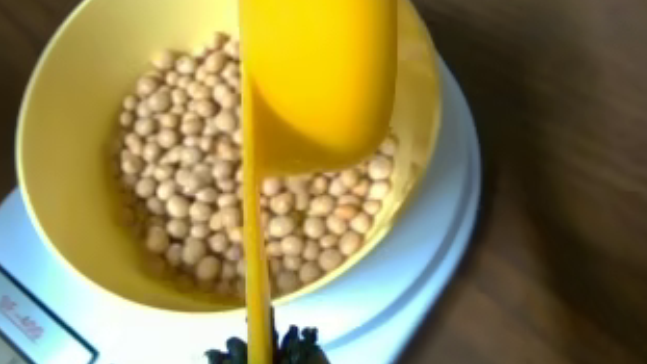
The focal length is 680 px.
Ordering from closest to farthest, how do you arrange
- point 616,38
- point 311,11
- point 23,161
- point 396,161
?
1. point 311,11
2. point 23,161
3. point 396,161
4. point 616,38

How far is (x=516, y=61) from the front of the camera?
271mm

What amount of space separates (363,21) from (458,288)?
0.14 metres

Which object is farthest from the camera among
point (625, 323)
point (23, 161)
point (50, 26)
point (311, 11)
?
point (50, 26)

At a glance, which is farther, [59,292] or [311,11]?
[59,292]

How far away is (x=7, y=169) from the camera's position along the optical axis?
0.927 feet

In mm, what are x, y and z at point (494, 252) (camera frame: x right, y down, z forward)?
(58, 24, 244)

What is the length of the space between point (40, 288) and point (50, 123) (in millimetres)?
70

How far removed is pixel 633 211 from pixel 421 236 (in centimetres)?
8.3

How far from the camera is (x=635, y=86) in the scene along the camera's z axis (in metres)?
0.26

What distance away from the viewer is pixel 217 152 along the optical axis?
0.21 meters

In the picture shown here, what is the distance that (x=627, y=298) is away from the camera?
233 mm

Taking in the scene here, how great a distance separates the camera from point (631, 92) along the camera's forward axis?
26.1cm

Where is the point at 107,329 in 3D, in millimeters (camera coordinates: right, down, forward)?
(-74, 50, 225)

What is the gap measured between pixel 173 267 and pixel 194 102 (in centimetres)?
5.6

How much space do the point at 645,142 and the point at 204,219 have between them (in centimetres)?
15.9

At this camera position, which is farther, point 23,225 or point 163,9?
point 23,225

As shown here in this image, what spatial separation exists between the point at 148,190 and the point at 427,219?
8.8cm

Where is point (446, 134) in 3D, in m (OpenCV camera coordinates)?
(0.038, -0.015, 0.220)

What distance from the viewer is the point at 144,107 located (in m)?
0.22

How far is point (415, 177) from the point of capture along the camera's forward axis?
0.17 m

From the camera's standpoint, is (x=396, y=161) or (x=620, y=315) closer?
(x=396, y=161)

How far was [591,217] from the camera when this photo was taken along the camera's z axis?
0.803ft
